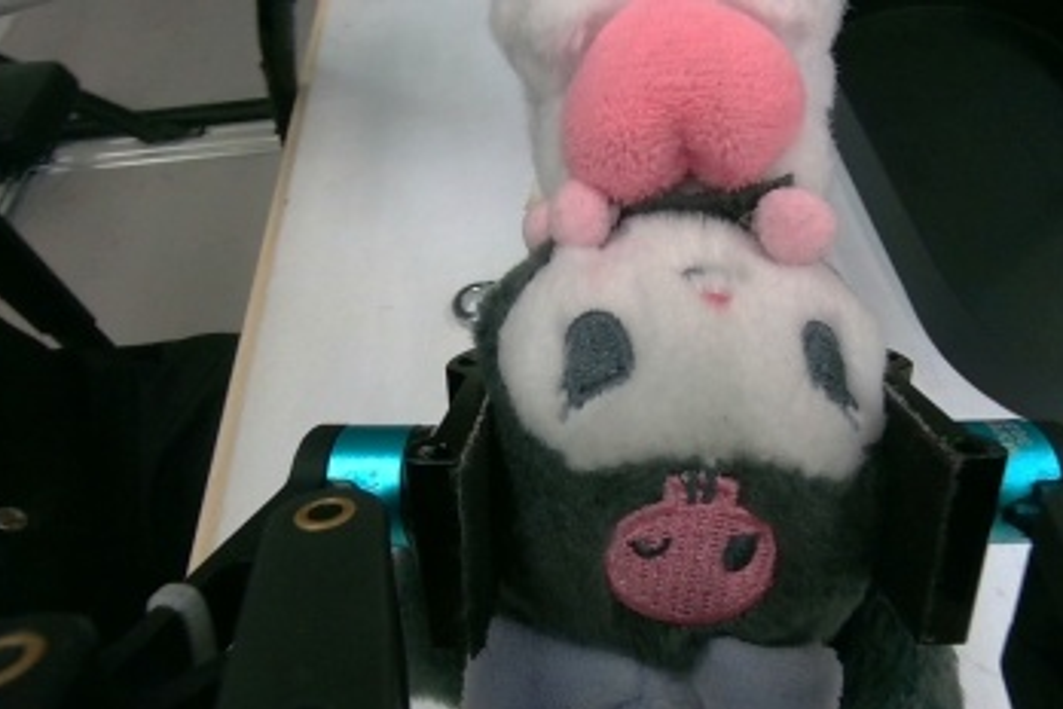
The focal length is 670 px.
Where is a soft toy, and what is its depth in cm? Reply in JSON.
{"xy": [679, 87], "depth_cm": 6.5}
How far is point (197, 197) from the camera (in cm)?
128.3
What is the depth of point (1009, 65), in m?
0.374
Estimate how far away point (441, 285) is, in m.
0.320
